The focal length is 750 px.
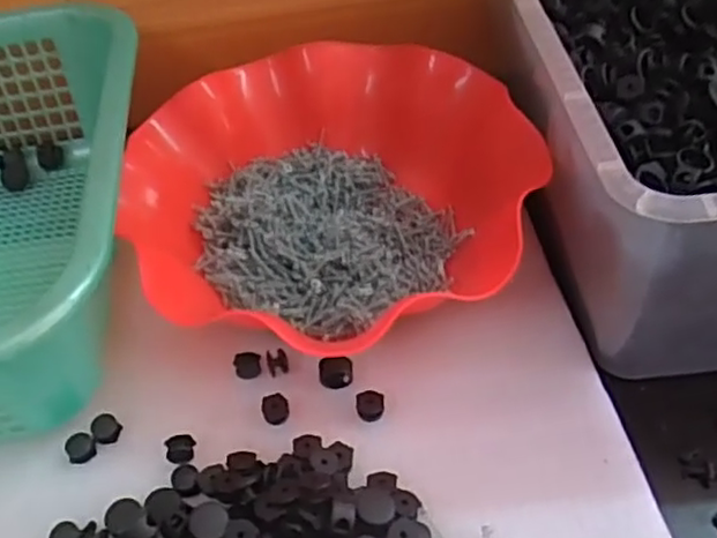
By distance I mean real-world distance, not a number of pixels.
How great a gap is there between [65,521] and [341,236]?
19.2 centimetres

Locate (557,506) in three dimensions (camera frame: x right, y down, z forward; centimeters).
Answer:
(8.6, 10.3, 32.8)

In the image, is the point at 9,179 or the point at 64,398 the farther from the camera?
the point at 9,179

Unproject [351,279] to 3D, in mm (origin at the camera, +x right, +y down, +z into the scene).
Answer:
(-4, 6, 389)

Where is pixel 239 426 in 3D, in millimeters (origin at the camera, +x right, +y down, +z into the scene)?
(-58, 77, 362)

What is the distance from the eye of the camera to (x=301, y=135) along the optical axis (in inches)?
18.61

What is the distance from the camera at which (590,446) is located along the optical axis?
0.347 meters

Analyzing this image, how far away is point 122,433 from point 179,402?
31 mm

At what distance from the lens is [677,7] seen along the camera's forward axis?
0.422 m

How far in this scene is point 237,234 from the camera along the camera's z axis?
41.8 centimetres

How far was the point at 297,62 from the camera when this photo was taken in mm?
471

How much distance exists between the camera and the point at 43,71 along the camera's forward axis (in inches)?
19.25

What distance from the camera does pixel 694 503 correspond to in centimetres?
33.7

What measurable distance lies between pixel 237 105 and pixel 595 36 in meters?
0.211

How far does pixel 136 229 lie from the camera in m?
0.421

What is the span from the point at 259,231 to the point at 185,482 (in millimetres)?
143

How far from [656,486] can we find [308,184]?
0.798ft

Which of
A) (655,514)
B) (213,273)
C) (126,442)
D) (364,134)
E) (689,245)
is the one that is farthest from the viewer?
(364,134)

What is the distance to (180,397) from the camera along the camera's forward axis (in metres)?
0.371

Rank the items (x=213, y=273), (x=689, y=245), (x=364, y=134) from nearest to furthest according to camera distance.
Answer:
(x=689, y=245) < (x=213, y=273) < (x=364, y=134)

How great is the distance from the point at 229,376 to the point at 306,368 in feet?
0.130

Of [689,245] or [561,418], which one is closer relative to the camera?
[689,245]

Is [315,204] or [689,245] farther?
[315,204]
